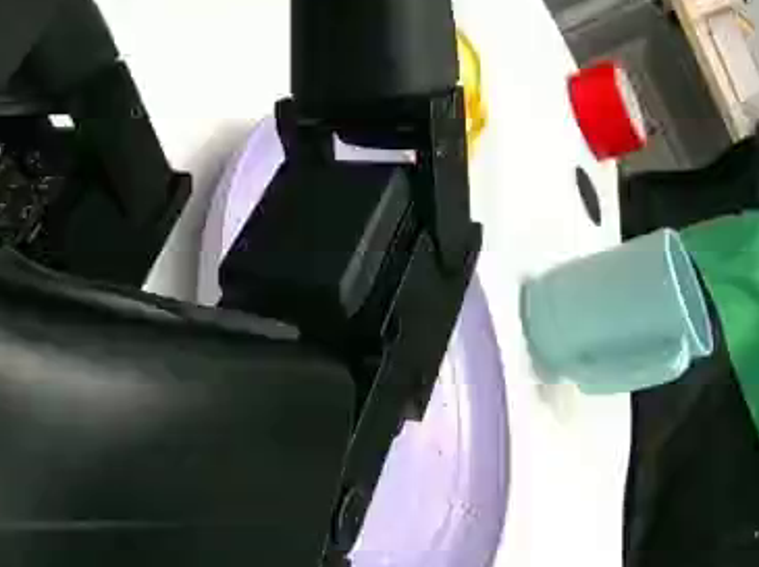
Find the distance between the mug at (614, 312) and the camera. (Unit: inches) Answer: 18.2 in
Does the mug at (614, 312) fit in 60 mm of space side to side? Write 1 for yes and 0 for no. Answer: 0
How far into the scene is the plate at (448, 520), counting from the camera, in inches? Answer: 12.9 in
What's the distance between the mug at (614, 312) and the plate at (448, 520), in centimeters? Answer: 18.4 cm
